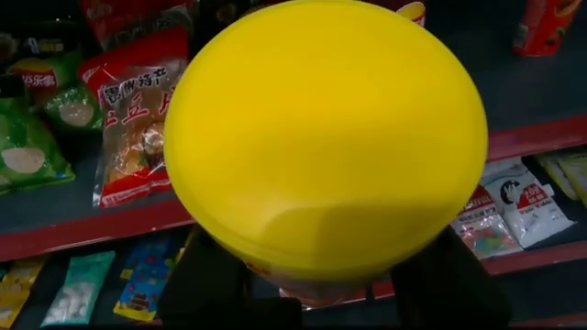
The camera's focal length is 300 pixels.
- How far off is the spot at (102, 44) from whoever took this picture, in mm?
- 516 millimeters
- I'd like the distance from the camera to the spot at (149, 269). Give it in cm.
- 80.7 centimeters
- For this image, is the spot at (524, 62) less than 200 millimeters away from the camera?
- No
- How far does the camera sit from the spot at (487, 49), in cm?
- 51.9 centimeters
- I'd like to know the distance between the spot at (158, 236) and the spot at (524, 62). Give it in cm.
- 94.5 centimeters
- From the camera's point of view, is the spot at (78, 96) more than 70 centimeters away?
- No
